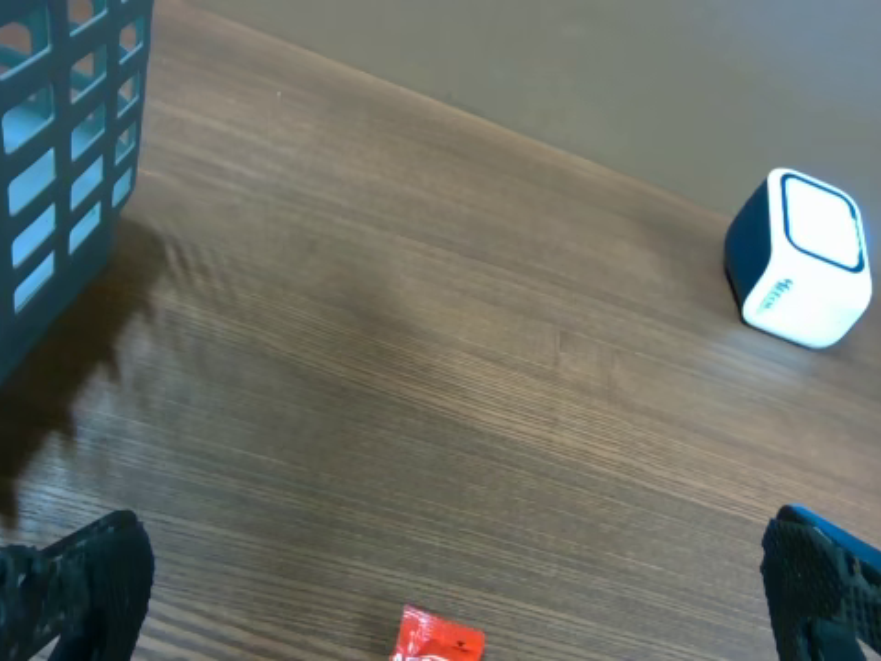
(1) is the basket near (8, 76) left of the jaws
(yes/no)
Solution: yes
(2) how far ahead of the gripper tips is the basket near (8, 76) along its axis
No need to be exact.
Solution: about 10 cm
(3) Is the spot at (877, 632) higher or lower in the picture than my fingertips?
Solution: lower
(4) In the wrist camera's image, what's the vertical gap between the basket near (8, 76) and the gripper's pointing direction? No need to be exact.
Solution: 6 cm up
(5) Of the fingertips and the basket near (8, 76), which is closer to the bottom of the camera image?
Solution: the fingertips
